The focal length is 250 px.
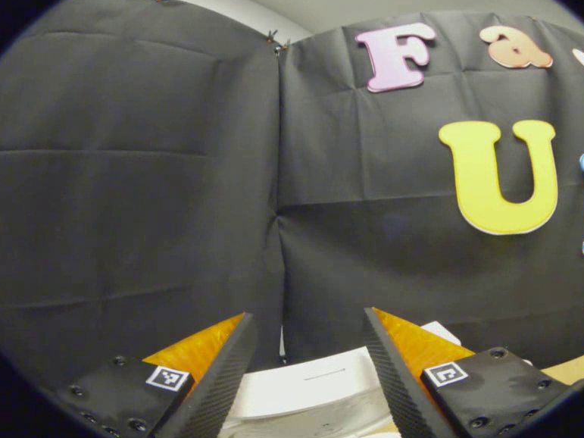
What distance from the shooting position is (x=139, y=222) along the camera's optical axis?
520mm

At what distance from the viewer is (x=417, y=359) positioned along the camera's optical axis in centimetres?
8.3

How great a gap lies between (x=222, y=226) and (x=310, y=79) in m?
0.73

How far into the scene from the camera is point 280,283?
0.85 m

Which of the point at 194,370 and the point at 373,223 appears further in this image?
the point at 373,223

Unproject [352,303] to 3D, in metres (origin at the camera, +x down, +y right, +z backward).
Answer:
(0.294, 0.180, -0.679)

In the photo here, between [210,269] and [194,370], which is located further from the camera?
[210,269]

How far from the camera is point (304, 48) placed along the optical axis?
2.747 feet

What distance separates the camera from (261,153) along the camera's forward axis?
0.82m

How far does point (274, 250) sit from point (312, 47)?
98.5 centimetres

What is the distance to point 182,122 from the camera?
0.60m

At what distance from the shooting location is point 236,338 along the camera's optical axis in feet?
0.39

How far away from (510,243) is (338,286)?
0.52 meters

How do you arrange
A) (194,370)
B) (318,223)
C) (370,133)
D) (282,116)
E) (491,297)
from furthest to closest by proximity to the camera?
(282,116)
(318,223)
(370,133)
(491,297)
(194,370)

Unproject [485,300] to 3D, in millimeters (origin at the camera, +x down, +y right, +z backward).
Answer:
(248, 491, -440)

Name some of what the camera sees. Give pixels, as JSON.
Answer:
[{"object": "lid", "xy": [303, 393]}]

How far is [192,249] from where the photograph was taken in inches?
24.67

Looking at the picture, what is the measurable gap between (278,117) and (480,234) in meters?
0.86
